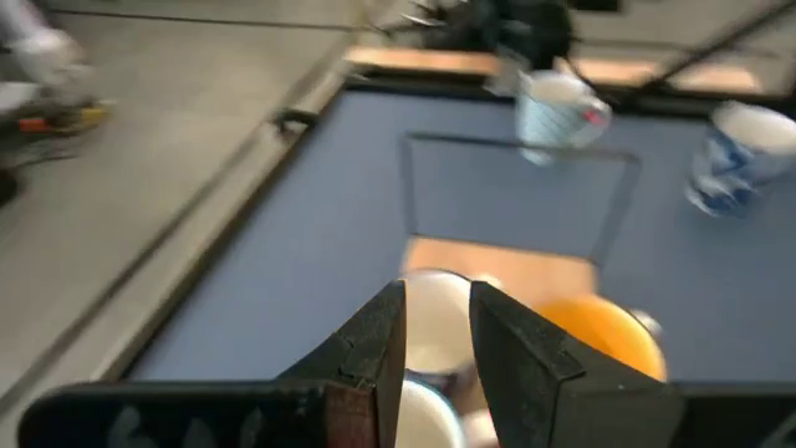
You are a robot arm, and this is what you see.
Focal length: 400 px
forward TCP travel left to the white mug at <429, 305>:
164 millimeters
